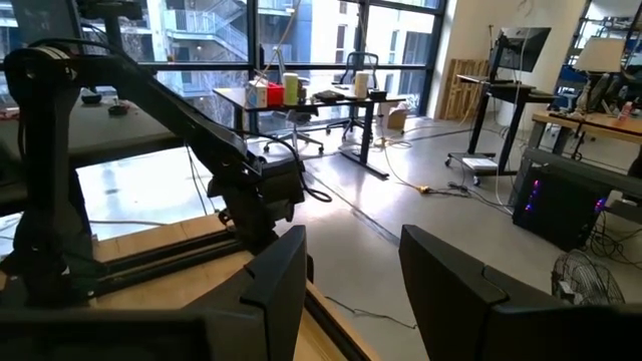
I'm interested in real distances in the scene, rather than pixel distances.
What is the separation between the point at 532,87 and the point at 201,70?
329.3 centimetres

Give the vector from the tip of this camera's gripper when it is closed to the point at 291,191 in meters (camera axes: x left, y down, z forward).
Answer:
(0.071, 0.000, 0.432)

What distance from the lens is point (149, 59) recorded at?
10.744 ft

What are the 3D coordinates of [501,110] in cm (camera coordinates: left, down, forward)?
(-257.3, -102.9, 478.9)

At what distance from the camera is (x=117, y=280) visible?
0.60 m

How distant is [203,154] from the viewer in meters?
0.48

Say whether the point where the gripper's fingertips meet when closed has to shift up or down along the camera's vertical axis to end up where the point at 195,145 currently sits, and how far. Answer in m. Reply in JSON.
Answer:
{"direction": "up", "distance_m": 0.068}

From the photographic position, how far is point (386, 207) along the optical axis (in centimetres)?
273.3

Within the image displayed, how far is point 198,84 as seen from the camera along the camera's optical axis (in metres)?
3.52

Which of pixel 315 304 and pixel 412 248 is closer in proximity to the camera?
pixel 412 248

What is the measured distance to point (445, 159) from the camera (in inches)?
151.85

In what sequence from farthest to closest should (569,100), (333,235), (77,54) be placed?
(569,100)
(333,235)
(77,54)

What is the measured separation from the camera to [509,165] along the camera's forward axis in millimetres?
3330

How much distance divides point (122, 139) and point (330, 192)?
2106 mm

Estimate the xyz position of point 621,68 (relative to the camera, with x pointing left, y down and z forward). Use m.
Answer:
(-2.017, -0.765, 2.208)

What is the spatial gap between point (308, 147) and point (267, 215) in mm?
3341

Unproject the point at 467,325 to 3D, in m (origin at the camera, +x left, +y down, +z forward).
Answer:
(-0.028, 0.029, 0.065)

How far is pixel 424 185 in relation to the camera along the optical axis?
3.16 metres

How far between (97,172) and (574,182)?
12.593ft

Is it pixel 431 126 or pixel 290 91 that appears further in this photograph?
pixel 431 126

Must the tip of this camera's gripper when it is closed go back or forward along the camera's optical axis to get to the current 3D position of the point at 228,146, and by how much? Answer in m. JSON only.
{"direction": "forward", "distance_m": 0.371}

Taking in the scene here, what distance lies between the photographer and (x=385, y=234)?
2368 mm

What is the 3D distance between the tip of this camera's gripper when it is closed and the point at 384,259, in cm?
208.2

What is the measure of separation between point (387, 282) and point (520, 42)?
249.0 cm

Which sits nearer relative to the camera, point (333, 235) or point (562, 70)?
point (333, 235)

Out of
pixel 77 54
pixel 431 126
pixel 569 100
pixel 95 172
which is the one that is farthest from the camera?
pixel 431 126

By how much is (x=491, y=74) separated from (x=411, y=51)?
7.271ft
